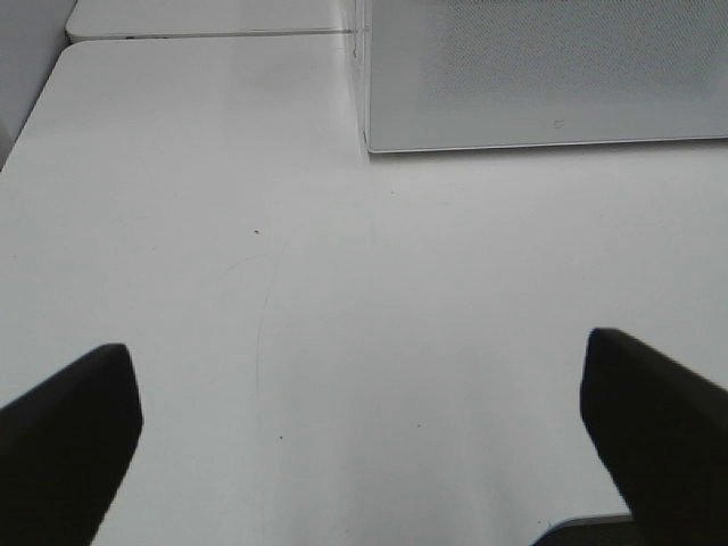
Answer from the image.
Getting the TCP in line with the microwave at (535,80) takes 15 centimeters right and 4 centimeters up.
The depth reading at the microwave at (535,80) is 49 centimeters.
